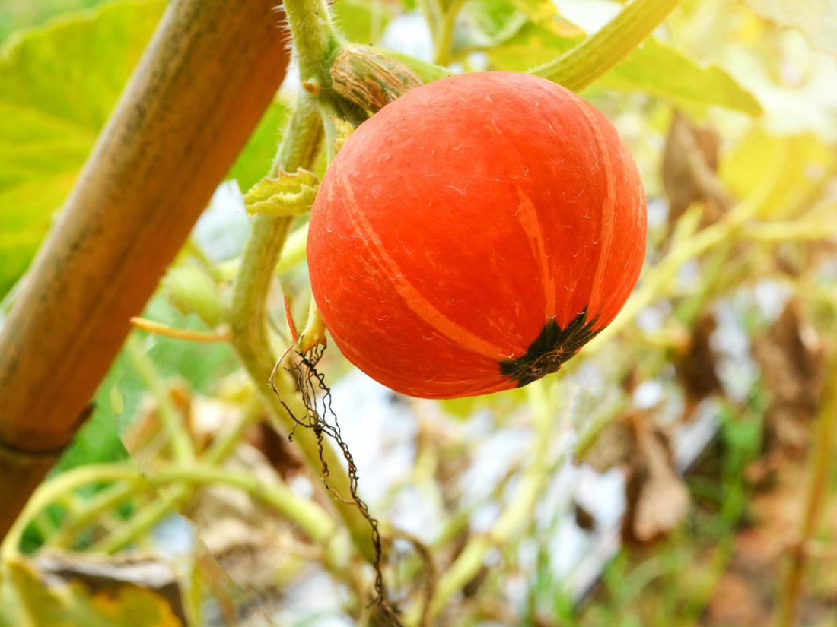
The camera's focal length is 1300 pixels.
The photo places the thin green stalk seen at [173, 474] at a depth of 29 inches.
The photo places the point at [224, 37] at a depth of 20 inches.
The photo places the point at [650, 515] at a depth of 37 inches.
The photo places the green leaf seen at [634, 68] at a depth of 25 inches.
